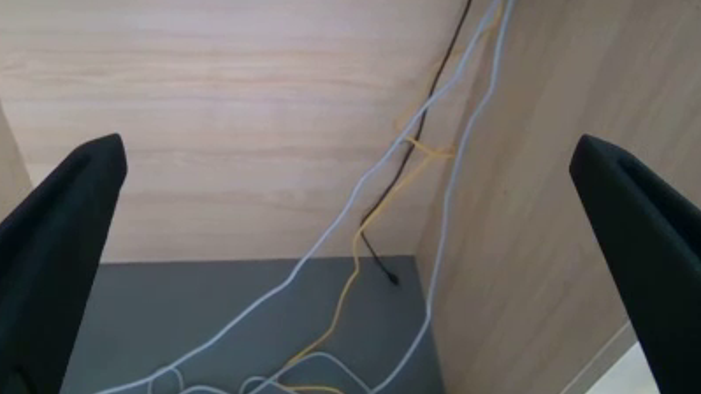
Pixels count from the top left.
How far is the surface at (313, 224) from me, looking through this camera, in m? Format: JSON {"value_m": 1.085}
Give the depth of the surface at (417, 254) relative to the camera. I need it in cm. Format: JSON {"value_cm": 117.3}
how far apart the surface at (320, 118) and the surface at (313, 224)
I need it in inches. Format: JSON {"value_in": 9.8}
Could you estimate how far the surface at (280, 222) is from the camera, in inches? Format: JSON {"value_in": 42.1}
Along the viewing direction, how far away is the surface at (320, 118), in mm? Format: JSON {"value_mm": 906}
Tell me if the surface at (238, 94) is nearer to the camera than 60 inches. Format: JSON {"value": true}
